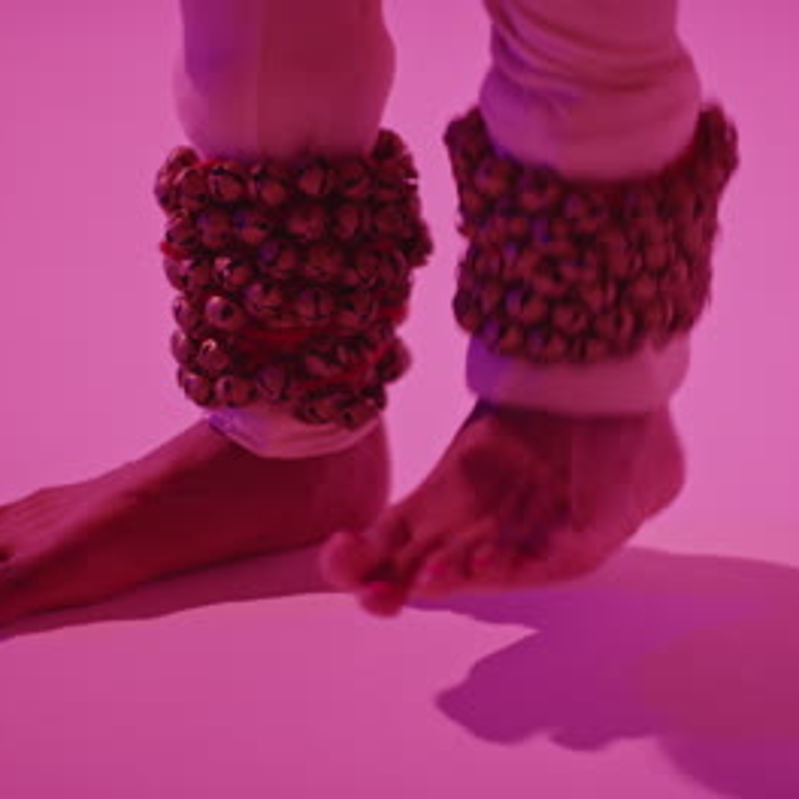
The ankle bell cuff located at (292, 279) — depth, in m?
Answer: 1.14
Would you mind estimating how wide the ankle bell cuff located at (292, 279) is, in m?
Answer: 0.12
